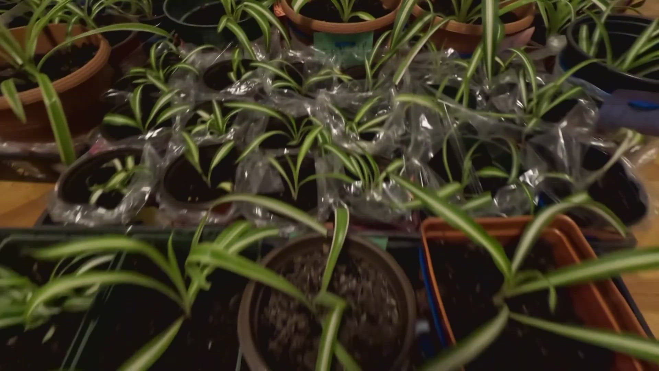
Given 28 cm, is the teal plant tag near (345, 46) nearer the camera than that? Return a boolean. Answer: false
Tell me the distance between the camera and the black plastic nursery pot near (93, 176). Measure in centimetres. No need to be exact. Answer: 41 cm
Depth ordering question: the potted spider plant near (321, 297) in front of the brown ceramic pot near (565, 253) relative to the camera? Return a boolean. Answer: true
I need to know which of the point at (620, 111) and the point at (318, 54) is farther from the camera. Answer: the point at (318, 54)
camera to the point at (347, 268) distance pls
Measure in centimetres. No need to be exact. Answer: 31 cm
Quick one: depth of the point at (43, 273)? Measure in centimetres. No need to be exact. Answer: 35 cm
How far does the potted spider plant near (321, 297) sit from the brown ceramic pot near (565, 253)? Measure in centimetres. No need to be exact. Answer: 18 cm
